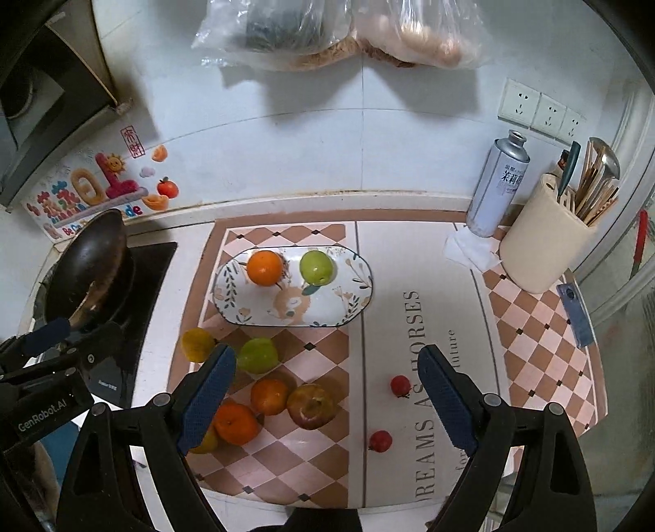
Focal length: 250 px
extra camera distance the white kitchen counter @ (x=393, y=206) compared to the white tiled wall @ (x=327, y=143) (cm) ... 11.4
point-to-point distance the white tiled wall @ (x=327, y=143)–the white kitchen counter @ (x=393, y=206) (cm) ... 20.5
sensor-to-oval plate @ (x=261, y=311) distance (cm) ... 41.3
the black stove @ (x=135, y=294) depth from viewpoint (cm) ... 45.5
the checkered mat @ (x=311, y=352) observed depth (cm) ... 37.8
larger camera distance the point at (x=188, y=274) or the point at (x=411, y=337) ... point at (x=188, y=274)
